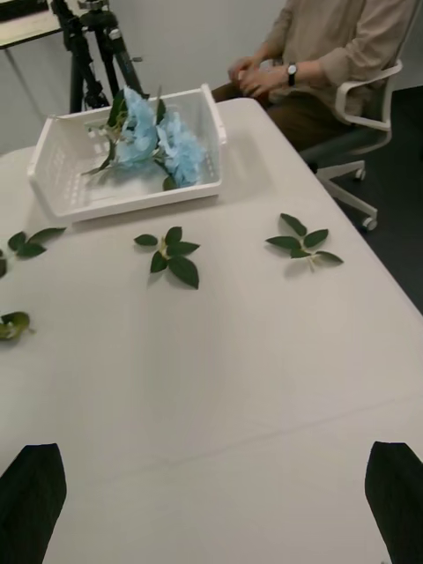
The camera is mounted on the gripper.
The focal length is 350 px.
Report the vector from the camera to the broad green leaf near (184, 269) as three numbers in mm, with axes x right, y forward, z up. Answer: (-37, 572, 23)
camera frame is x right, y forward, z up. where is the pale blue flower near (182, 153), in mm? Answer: (-47, 680, 255)
